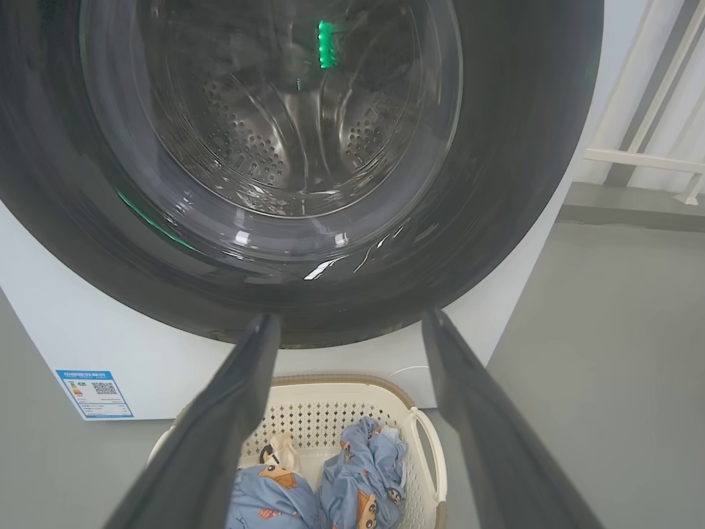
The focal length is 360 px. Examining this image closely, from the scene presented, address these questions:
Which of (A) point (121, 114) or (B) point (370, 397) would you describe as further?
(B) point (370, 397)

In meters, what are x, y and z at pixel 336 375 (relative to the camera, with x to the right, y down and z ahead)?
(-0.021, 0.145, 0.478)

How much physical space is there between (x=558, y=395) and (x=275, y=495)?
509 mm

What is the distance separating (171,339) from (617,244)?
1.26 m

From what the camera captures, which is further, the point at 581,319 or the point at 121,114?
the point at 581,319

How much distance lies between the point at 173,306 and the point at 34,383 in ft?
1.38

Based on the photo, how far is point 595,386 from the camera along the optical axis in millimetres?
657

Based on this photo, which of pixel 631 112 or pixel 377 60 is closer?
pixel 377 60

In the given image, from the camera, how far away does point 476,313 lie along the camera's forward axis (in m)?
0.46

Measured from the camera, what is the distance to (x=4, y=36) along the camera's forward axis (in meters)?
0.23

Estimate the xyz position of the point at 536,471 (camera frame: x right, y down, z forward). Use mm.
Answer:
(32, 36, 62)

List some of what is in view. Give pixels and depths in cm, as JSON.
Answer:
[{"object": "door", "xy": [516, 183], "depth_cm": 31.1}, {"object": "white railing", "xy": [698, 170], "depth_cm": 113.0}]

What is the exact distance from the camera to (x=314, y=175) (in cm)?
38.5

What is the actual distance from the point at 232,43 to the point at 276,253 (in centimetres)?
19.5

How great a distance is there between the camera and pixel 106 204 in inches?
12.27

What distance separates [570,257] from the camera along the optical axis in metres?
1.02

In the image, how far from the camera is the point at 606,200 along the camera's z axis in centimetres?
121.2

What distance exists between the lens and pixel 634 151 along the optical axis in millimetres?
1147
